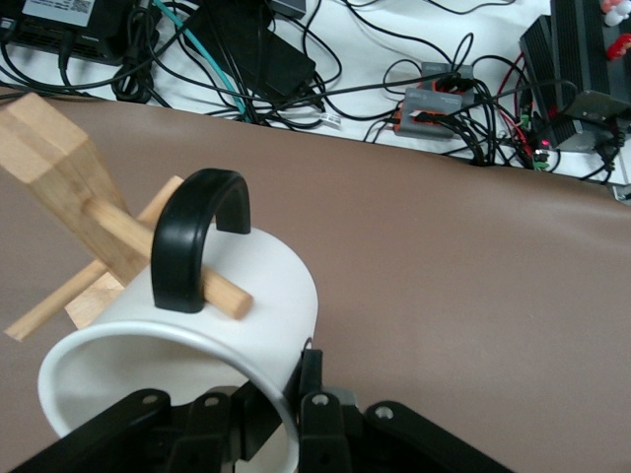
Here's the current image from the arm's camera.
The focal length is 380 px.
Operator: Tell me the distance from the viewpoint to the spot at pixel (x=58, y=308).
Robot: about 21.3 cm
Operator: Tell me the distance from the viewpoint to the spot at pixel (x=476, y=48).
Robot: about 70.1 cm
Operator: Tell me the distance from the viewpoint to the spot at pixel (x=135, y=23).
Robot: about 52.1 cm
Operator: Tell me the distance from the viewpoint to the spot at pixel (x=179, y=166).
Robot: about 49.0 cm
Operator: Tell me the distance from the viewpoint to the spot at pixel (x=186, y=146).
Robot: about 49.9 cm
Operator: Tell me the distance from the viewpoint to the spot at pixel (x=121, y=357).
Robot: about 16.2 cm
